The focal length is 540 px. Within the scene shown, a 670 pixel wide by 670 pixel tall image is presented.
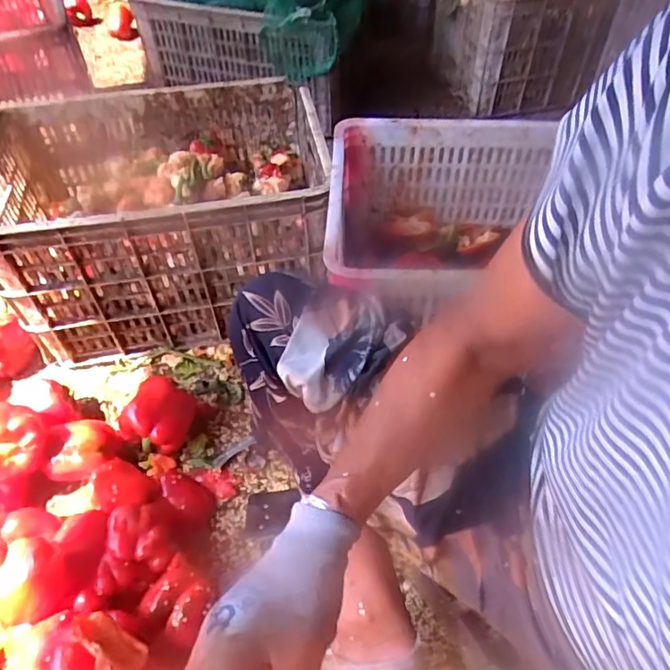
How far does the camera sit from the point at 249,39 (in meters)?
1.289

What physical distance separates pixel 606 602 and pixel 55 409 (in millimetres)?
751

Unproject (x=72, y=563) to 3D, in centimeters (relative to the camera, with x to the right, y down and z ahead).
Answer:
(-30.0, 26.4, 62.6)

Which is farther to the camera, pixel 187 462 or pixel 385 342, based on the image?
pixel 187 462

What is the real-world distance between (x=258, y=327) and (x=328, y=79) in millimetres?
966

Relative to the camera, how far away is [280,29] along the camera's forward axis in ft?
4.039

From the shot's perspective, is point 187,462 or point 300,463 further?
point 187,462

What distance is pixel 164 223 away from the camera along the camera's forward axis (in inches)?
30.31

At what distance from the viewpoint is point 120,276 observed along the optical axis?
84.1cm

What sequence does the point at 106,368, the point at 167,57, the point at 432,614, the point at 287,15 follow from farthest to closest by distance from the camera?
the point at 167,57, the point at 287,15, the point at 106,368, the point at 432,614

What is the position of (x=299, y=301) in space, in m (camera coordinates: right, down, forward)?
(-0.034, -0.033, 0.532)

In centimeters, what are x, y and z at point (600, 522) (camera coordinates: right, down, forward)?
(16.3, 11.5, 32.0)

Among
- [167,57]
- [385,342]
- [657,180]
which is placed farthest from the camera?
[167,57]

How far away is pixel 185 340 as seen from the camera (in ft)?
3.159

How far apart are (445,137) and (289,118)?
328 millimetres

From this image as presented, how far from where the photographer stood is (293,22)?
1207mm

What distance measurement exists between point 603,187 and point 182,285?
0.714 metres

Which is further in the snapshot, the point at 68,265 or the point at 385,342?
the point at 68,265

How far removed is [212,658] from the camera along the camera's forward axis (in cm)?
30.9

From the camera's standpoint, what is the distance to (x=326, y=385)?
48.9cm

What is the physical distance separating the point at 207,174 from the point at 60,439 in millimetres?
509

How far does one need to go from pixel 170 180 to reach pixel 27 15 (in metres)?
0.963

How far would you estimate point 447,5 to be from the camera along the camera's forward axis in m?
1.432
